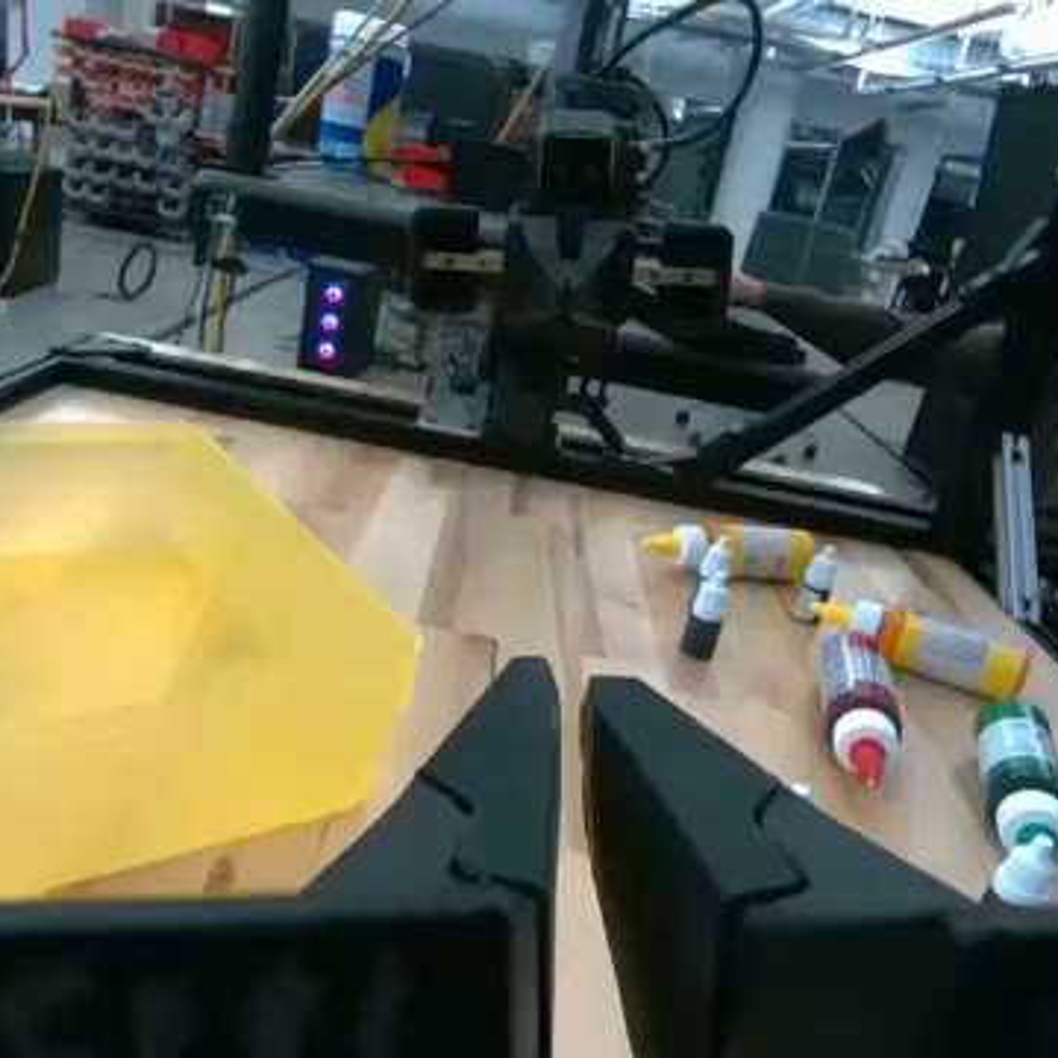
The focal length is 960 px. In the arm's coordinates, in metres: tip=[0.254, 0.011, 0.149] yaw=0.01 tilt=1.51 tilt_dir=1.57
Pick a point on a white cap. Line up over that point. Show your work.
White cap: at (1030, 806)
Spot straight below the gripper: below the picture
Gap right in the picture ≈ 0.264 m
Gap up in the picture ≈ 0.245 m
Picture right, in the arm's axes = (cos(yaw), sin(yaw)) = (cos(0.01), sin(0.01)) = (1.000, 0.010)
Picture up, in the arm's axes = (-sin(yaw), cos(yaw)) = (-0.010, 1.000)
Move = gap right × picture right + gap up × picture up = 0.264 × (1.000, 0.010) + 0.245 × (-0.010, 1.000) = (0.262, 0.248) m
Target = tip + move = (0.254, 0.011) + (0.262, 0.248) = (0.516, 0.259) m
Distance to move = √(0.262² + 0.248²) = 0.361 m
Already lined up (within 0.02 m)? 0.361 ≥ 0.02, so no
